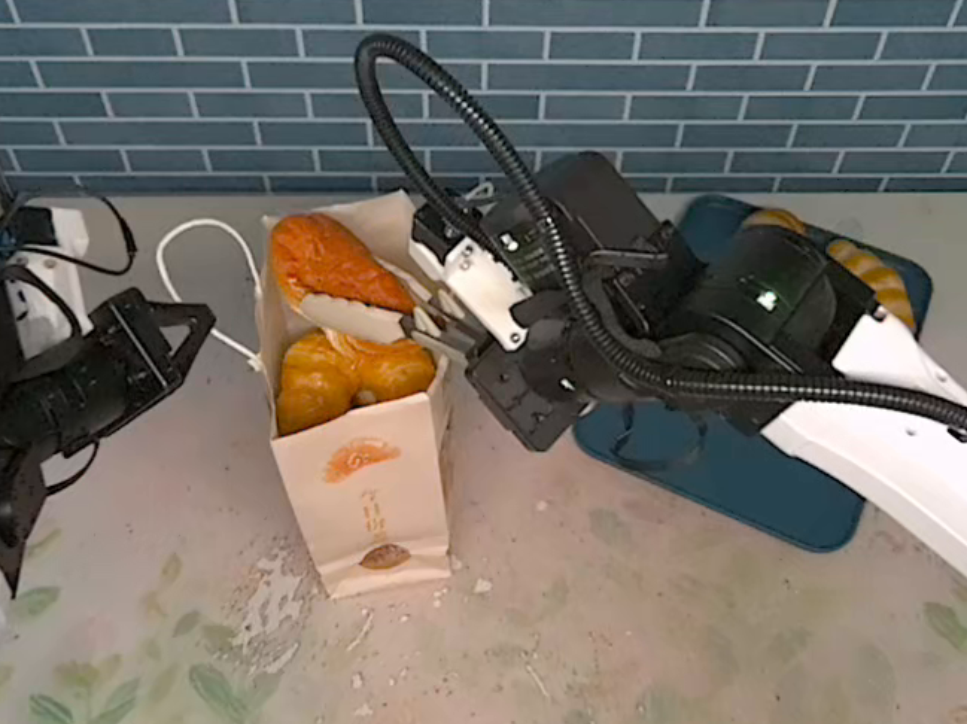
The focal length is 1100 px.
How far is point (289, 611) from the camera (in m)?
0.931
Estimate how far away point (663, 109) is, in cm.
119.4
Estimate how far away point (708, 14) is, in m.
1.097
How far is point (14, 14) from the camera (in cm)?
110.4
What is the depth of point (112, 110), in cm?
120.2
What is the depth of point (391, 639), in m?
0.917
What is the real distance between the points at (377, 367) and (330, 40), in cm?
39.7
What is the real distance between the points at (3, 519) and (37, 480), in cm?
4.6
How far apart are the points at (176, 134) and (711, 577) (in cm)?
74.5
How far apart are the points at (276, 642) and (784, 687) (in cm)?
41.7
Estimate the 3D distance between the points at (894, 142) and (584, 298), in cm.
87.0
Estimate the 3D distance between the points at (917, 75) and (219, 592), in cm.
87.2
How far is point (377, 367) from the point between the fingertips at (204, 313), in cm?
18.1
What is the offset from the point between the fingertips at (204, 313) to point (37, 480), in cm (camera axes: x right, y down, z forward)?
-4.4, 8.6, -17.7
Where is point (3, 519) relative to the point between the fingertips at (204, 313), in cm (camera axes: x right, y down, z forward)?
-4.3, 9.7, -22.2
